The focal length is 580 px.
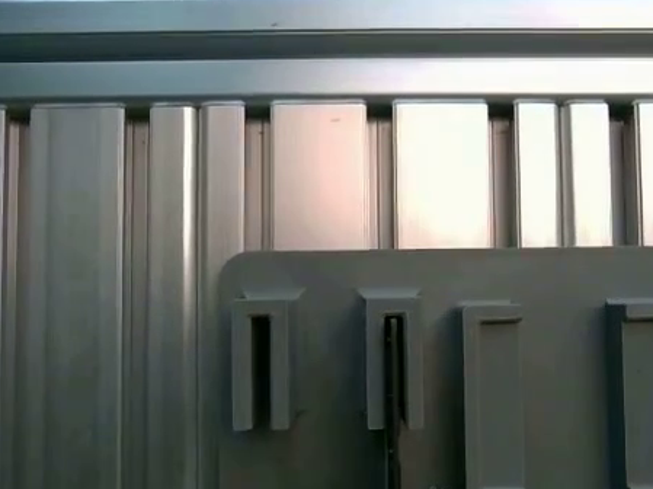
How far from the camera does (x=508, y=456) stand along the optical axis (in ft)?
0.54

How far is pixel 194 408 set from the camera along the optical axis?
182mm

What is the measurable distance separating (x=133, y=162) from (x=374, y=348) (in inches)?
3.94

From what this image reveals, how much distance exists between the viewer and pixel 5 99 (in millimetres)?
192

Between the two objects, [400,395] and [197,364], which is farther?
[197,364]

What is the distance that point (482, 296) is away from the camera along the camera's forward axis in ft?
0.57

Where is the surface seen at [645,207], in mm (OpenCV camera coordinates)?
(104, -12, 184)

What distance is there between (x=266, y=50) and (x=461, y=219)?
85mm

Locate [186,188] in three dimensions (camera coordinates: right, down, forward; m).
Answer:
(-0.045, -0.018, 0.189)

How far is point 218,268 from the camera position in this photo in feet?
0.61

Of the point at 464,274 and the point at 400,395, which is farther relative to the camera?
the point at 464,274

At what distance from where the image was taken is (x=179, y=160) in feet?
0.62

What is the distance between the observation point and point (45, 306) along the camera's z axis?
18.7 cm

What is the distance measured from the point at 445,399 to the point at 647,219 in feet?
0.29

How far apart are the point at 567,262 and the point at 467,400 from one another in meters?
0.05

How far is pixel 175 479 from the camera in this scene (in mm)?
181
